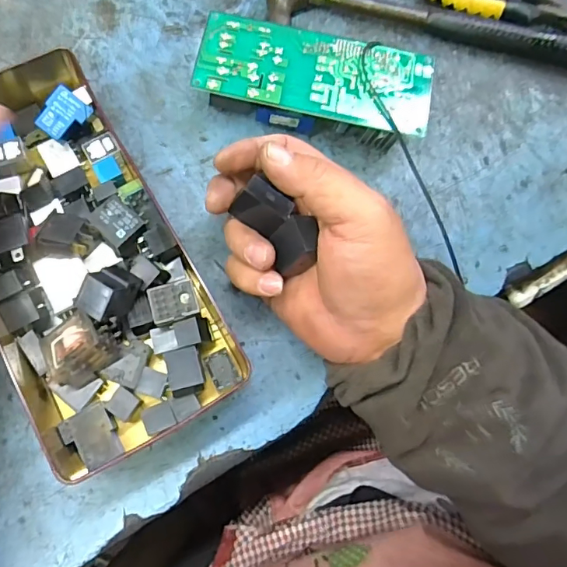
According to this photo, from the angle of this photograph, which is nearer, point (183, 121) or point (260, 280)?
point (260, 280)

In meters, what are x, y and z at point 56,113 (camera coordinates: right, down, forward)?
(-0.148, -0.111, 0.293)

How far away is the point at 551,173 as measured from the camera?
15.20 inches

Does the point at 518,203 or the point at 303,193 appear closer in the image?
the point at 303,193

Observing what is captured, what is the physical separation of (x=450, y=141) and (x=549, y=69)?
4.16 inches

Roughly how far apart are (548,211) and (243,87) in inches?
9.16

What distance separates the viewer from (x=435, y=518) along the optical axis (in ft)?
1.236

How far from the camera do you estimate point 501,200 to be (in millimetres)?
376

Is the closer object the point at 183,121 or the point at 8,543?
the point at 8,543

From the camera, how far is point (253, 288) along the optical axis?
0.283 metres

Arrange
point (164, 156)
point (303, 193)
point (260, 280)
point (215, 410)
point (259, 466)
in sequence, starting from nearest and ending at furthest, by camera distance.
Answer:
point (303, 193), point (260, 280), point (215, 410), point (164, 156), point (259, 466)

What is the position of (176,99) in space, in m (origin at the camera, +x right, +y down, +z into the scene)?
(-0.081, -0.139, 0.352)

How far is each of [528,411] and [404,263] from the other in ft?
0.325

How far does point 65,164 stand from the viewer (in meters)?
0.312

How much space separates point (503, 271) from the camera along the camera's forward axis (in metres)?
0.365

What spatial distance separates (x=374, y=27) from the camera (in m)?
0.393

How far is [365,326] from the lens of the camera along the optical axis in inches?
10.83

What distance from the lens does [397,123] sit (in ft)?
1.103

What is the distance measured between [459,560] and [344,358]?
0.159 meters

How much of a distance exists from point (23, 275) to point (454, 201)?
0.294 m

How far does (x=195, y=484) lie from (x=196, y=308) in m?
0.106

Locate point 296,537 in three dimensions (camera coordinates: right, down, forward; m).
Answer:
(0.005, 0.193, 0.408)

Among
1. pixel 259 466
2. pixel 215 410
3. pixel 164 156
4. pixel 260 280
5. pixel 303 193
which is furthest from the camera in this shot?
pixel 259 466
